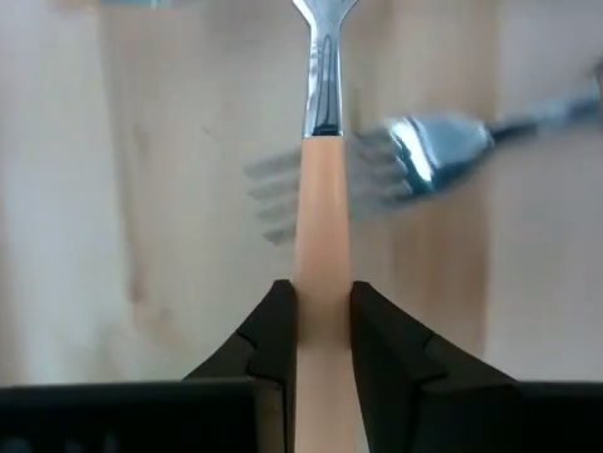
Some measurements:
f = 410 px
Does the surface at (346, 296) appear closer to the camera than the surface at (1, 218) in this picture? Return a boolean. True
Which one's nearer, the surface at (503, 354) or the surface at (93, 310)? surface at (503, 354)
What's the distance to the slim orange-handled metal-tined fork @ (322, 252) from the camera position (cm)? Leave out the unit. 10.2
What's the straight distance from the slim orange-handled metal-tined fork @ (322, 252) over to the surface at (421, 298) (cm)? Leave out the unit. 4.6
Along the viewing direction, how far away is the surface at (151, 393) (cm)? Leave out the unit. 3.4
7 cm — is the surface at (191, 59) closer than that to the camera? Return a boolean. False
